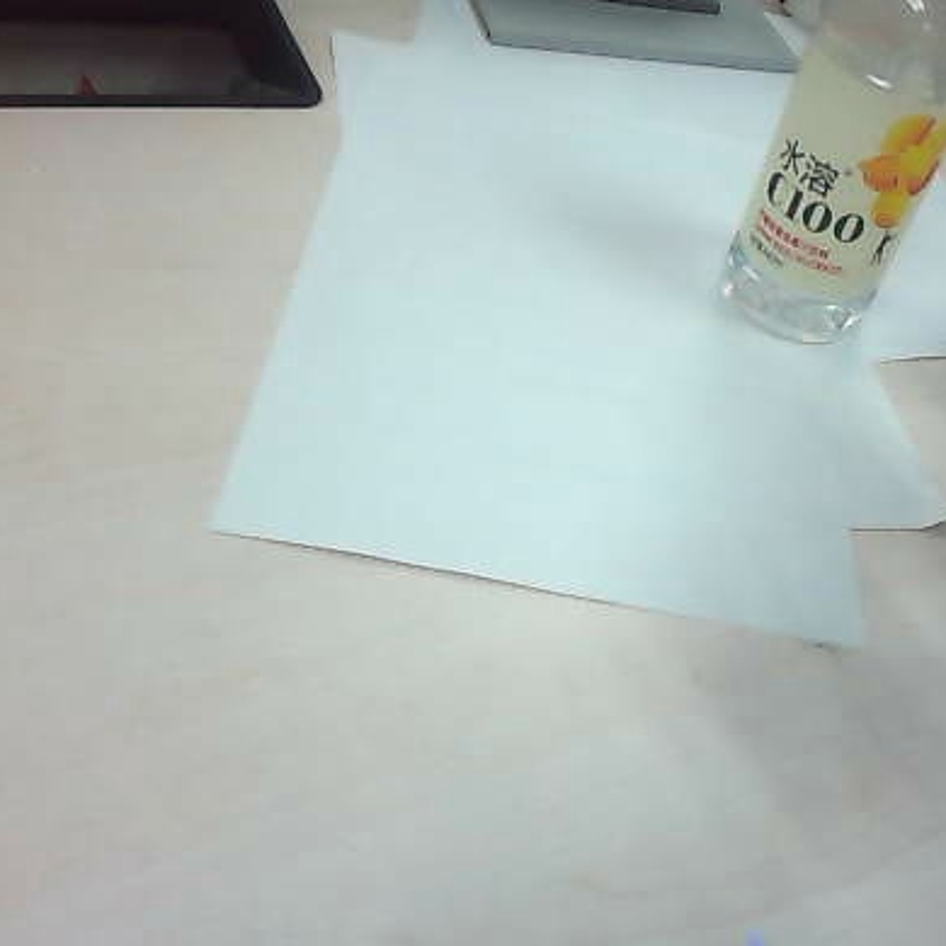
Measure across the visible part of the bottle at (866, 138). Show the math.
True size ~ 5.8 cm
Opposite edges: (788, 109), (935, 165)
Apparent size = sqrt((935 - 788)**2 + (165 - 109)**2) = 157 px
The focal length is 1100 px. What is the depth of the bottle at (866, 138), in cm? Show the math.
Depth = focal length * true size / apparent size = 1100 * 5.8 / 157 = 40.6 cm
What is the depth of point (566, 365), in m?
0.416
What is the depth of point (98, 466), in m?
0.333
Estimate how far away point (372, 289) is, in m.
0.416
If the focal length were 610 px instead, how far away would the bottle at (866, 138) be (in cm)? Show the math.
Depth = focal length * true size / apparent size = 610 * 5.8 / 157 = 22.5 cm
